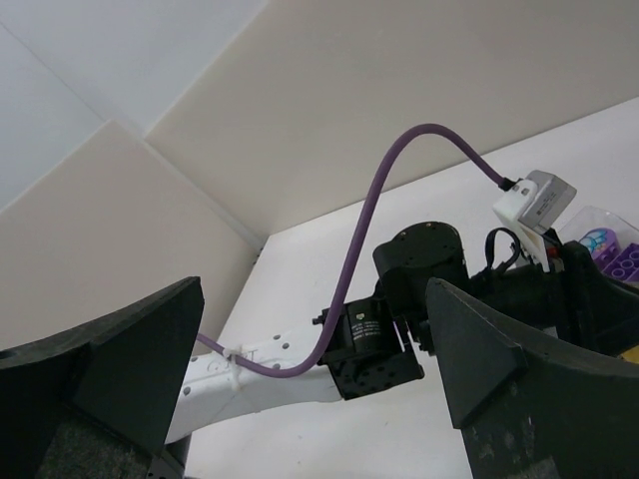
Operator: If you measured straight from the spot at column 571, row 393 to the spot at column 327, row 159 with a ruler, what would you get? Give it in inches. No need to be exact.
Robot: 38 inches
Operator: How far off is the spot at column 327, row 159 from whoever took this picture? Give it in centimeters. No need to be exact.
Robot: 99 centimeters
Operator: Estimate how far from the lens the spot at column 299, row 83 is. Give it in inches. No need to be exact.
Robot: 34 inches
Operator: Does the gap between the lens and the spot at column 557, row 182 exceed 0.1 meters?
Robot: yes
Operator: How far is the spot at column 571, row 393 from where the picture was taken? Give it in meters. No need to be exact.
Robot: 0.06 meters
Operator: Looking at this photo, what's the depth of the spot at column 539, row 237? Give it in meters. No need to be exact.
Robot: 0.29 meters
